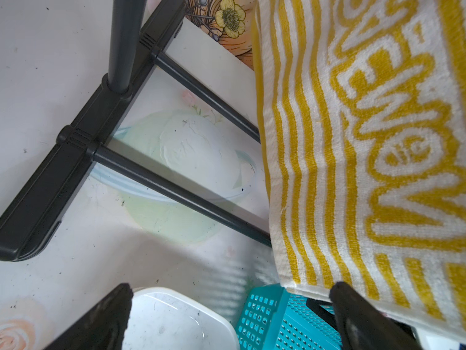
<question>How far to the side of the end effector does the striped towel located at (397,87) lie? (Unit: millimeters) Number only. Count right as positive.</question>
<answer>+109</answer>
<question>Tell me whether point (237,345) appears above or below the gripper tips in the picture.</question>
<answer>below</answer>
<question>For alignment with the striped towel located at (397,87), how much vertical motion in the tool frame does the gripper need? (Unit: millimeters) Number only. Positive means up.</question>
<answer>+76</answer>
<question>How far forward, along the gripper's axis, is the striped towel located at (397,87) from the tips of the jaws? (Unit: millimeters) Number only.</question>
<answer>87</answer>
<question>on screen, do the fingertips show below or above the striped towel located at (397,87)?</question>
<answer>below</answer>
